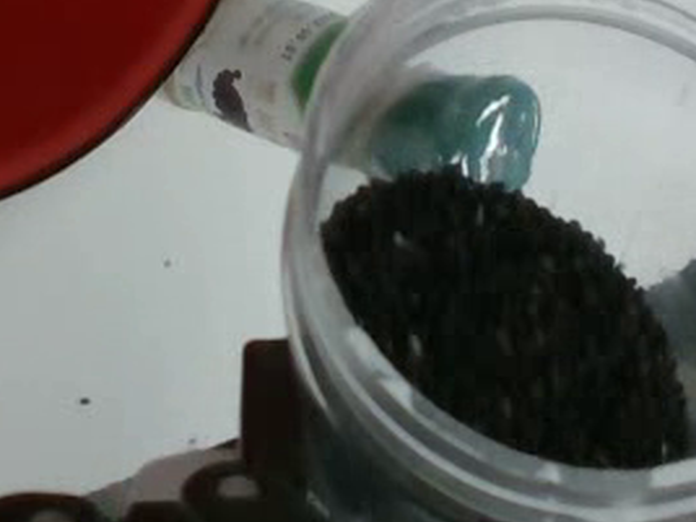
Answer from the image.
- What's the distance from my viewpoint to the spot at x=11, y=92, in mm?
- about 315 mm
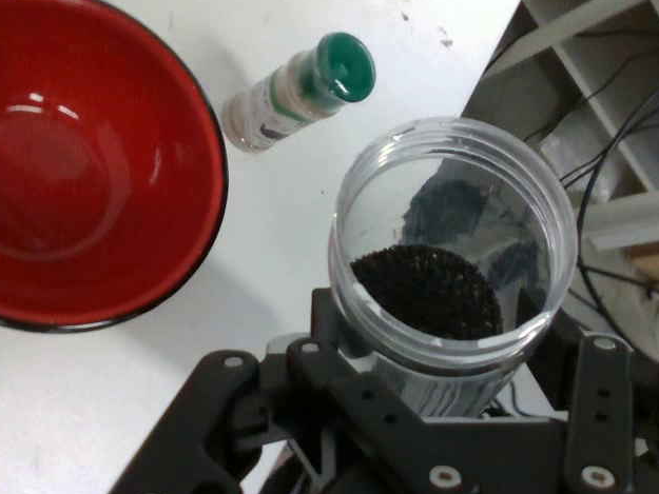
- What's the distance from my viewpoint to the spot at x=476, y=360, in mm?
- about 160 mm
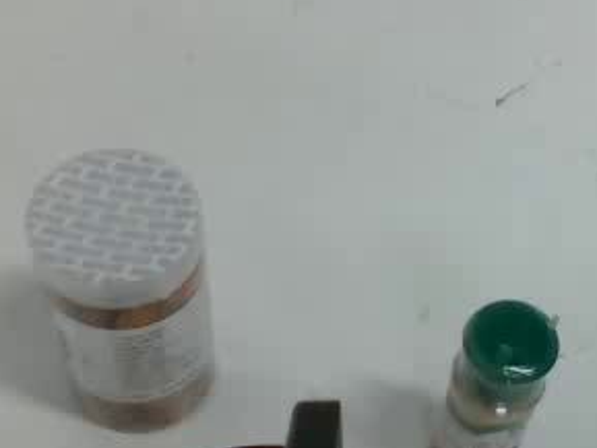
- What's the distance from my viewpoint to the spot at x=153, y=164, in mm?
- about 483 mm
